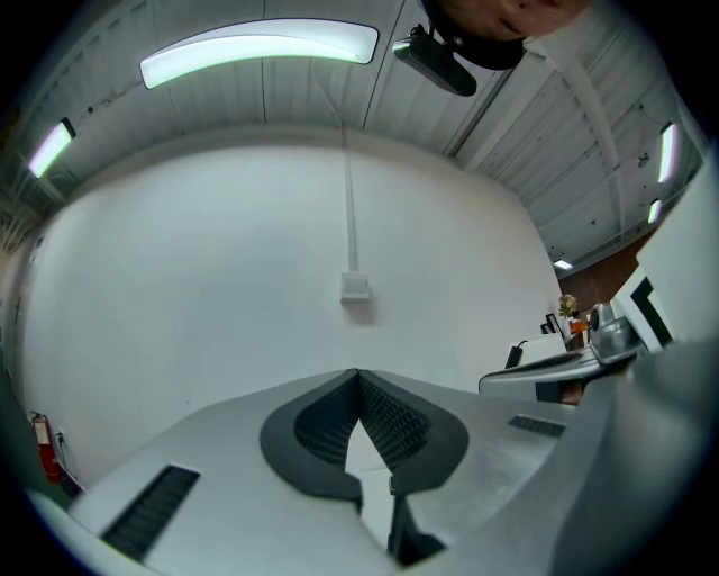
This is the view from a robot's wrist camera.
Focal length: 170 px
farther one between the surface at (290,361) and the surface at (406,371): the surface at (406,371)
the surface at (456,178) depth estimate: 1005 millimetres
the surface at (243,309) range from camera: 433 millimetres
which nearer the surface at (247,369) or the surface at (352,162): the surface at (247,369)
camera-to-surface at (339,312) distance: 502 millimetres
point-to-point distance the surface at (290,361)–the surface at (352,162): 926 millimetres
